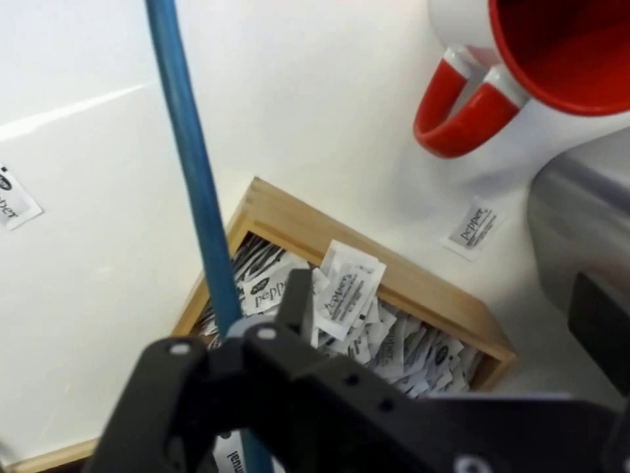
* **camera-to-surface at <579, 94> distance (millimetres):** 171
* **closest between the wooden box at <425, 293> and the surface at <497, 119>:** surface at <497, 119>
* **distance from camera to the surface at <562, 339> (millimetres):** 346
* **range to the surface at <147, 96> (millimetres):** 268
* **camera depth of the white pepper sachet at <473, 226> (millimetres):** 304
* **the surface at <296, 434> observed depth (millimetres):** 100
